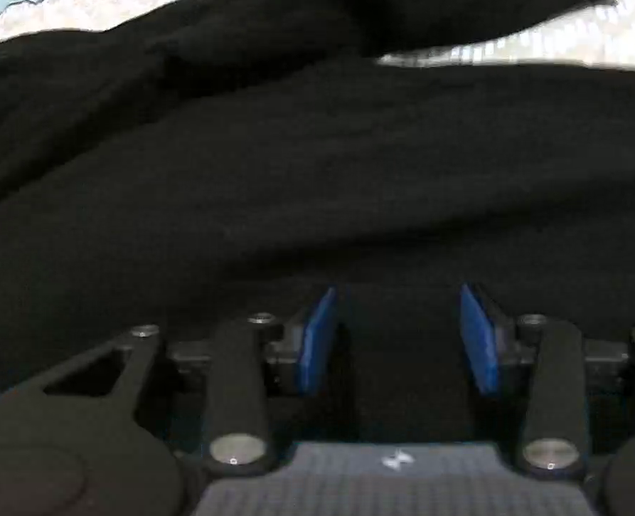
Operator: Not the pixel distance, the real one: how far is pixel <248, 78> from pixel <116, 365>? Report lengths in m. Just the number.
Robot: 0.185
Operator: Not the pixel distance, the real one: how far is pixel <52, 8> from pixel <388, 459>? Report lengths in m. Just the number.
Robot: 0.510
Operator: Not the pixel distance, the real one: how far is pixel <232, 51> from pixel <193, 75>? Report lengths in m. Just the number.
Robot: 0.024
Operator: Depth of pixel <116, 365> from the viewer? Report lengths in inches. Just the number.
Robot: 3.4
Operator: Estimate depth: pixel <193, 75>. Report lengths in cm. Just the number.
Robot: 24.1
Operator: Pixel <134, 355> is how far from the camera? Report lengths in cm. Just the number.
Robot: 8.3
